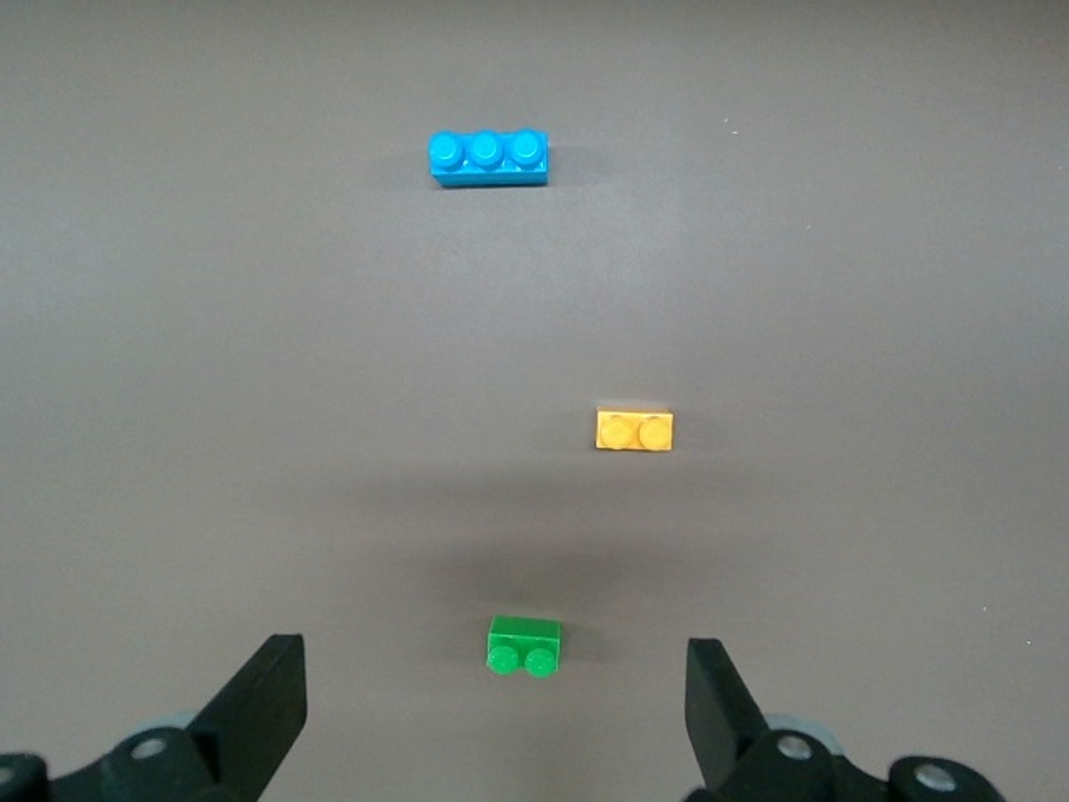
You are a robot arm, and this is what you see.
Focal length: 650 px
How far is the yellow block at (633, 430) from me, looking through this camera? About 53 cm.
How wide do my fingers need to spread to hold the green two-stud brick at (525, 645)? About 6 cm.
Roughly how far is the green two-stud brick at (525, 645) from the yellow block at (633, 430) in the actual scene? About 21 cm.
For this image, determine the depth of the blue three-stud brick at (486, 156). About 51 cm.
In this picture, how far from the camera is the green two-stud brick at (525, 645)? About 56 cm.
